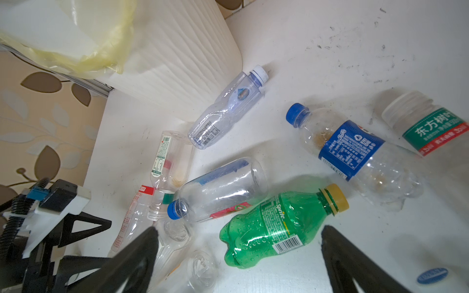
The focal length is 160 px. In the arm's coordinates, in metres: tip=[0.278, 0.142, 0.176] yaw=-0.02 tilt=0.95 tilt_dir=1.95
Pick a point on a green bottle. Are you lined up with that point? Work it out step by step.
Green bottle: at (279, 227)
Spot straight below the gripper: (286, 226)
Gap right in the picture ≈ -0.007 m
Gap up in the picture ≈ -0.001 m
Picture right, in the arm's axes = (cos(yaw), sin(yaw)) = (cos(-0.02), sin(-0.02)) = (1.000, -0.020)
Picture up, in the arm's axes = (-sin(yaw), cos(yaw)) = (0.020, 1.000)
Move = gap right · picture right + gap up · picture up = -0.007 · (1.000, -0.020) + (-0.001) · (0.020, 1.000) = (-0.007, -0.001) m
Target = tip + move = (0.278, 0.142) + (-0.007, -0.001) = (0.271, 0.141) m
Length of the move = √((-0.007)² + (-0.001)²) = 0.007 m
Lined up (within 0.02 m)? 0.007 < 0.02, so yes
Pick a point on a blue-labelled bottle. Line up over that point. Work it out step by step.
Blue-labelled bottle: at (377, 165)
Spot straight below the gripper: (286, 226)
Gap right in the picture ≈ 0.096 m
Gap up in the picture ≈ 0.055 m
Picture right, in the arm's axes = (cos(yaw), sin(yaw)) = (cos(-0.02), sin(-0.02)) = (1.000, -0.020)
Picture up, in the arm's axes = (-sin(yaw), cos(yaw)) = (0.020, 1.000)
Move = gap right · picture right + gap up · picture up = 0.096 · (1.000, -0.020) + 0.055 · (0.020, 1.000) = (0.097, 0.053) m
Target = tip + move = (0.278, 0.142) + (0.097, 0.053) = (0.375, 0.195) m
Length of the move = √(0.097² + 0.053²) = 0.111 m
Already lined up (within 0.02 m)? 0.111 ≥ 0.02, so no
